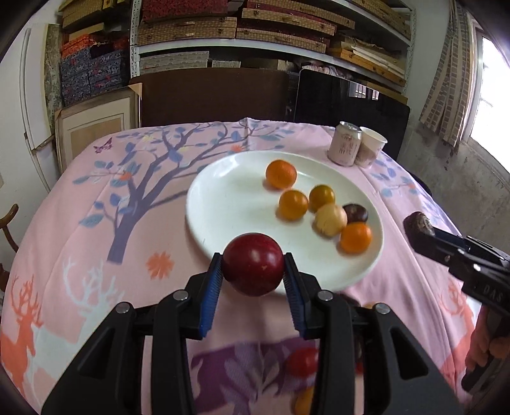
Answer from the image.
Prompt: I need the width of the dark fruit at column 252, row 262.
A. 10.2 centimetres B. 3.5 centimetres C. 17.5 centimetres D. 6.0 centimetres
Response: B

Prompt: Is the dark fruit at column 252, row 262 or is the pink printed cloth at column 108, row 238 the farther one from the camera?
A. the pink printed cloth B. the dark fruit
Response: A

Prompt: How far from the camera would you say the white plate at column 229, row 202 is?
A. 26.2 centimetres B. 9.0 centimetres C. 44.8 centimetres D. 15.3 centimetres
Response: A

Prompt: The dark fruit at column 252, row 262 from the white plate at column 229, row 202, distance?
A. 16.9 centimetres B. 34.6 centimetres
Response: A

